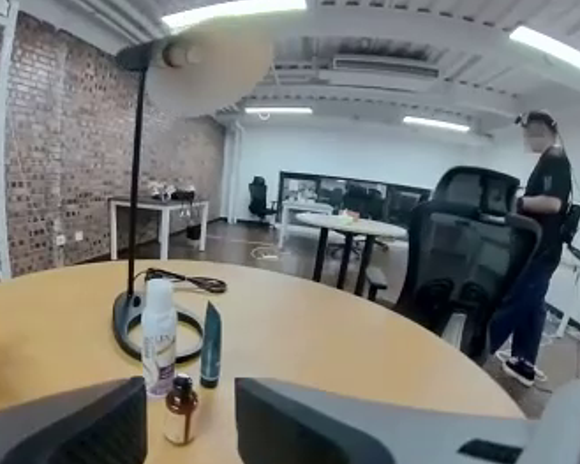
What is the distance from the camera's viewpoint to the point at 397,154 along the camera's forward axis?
5.595 metres

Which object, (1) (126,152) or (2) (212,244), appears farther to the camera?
(2) (212,244)

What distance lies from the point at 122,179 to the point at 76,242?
3.253 ft

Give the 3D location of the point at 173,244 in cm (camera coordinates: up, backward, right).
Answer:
(-17.8, -364.7, -168.3)

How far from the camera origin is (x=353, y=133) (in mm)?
5556

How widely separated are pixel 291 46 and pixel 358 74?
0.986 metres

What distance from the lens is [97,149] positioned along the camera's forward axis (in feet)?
7.210

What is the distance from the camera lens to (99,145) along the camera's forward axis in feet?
7.283

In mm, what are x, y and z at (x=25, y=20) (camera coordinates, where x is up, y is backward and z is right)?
(1804, -1084, -1879)

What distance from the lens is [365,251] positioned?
98.84 inches

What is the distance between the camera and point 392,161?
5615mm

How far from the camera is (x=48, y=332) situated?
0.277 m

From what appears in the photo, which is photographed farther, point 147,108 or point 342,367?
point 147,108

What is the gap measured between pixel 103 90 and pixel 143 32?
77.8cm

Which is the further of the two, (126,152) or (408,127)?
(408,127)

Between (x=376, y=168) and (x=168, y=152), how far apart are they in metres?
4.057

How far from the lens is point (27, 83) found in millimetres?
1261

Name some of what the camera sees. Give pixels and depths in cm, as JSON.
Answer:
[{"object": "white bottle", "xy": [161, 336], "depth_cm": 23.8}, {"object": "upright brown bottle", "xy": [178, 410], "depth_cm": 19.3}]
